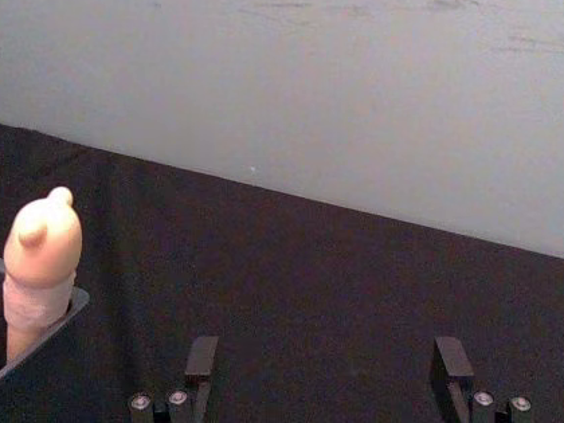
Query: From where the camera is, is point (516,380) the more distant one compared to point (136,100)?
a. No
b. Yes
Result: a.
Query: From where the camera is, is point (353,62) the more distant one compared to point (175,169)?
a. No
b. Yes
Result: a.
Query: From where the camera is, is point (551,50) the more distant one compared to point (313,163)?
a. Yes
b. No
Result: b.
Query: Distance of point (516,380) relative to point (136,100)?
a. 215 mm
b. 372 mm
Result: b.
Query: Point (549,36) — depth?
a. 312 mm
b. 141 mm
c. 210 mm
Result: a.
Query: Tell me the distance between point (549,36) and point (175,169).
a. 104 mm
b. 216 mm
c. 311 mm
d. 149 mm
Result: c.
Query: Point (313,163) to point (551,50), how far?
a. 105 mm
b. 190 mm
c. 344 mm
Result: b.
